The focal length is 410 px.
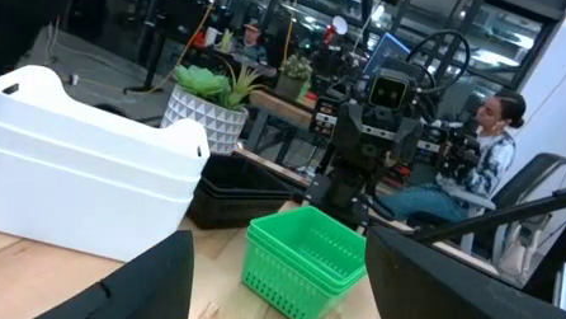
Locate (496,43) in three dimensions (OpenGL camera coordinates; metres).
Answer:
(1.875, 1.016, -3.863)

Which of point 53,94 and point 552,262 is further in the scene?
point 552,262

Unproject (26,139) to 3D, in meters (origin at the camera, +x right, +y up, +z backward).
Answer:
(-0.210, 0.017, -0.316)

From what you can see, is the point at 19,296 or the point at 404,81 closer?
the point at 19,296

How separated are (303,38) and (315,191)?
3149mm

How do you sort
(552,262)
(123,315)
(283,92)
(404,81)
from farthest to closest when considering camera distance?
(283,92)
(552,262)
(404,81)
(123,315)

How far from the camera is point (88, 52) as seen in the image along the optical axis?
4.443 m

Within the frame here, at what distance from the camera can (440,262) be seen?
8.5 cm

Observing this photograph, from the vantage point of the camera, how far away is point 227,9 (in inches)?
146.89

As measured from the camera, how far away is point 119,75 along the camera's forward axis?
4426 mm

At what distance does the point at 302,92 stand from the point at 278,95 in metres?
0.133

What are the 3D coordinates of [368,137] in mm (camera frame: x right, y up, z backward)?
(119, 30, -596)

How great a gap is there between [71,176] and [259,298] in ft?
0.739

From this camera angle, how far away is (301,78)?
7.304 ft

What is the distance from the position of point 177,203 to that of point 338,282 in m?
0.166

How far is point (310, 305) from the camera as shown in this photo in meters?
0.395

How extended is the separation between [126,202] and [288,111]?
5.719 feet

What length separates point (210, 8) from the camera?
374.2cm

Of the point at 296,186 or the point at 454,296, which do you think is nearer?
the point at 454,296

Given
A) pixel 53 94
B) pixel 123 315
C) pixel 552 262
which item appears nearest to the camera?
pixel 123 315

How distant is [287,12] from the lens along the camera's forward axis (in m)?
3.687

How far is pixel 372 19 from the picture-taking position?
393.8 centimetres

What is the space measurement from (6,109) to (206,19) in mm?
3696
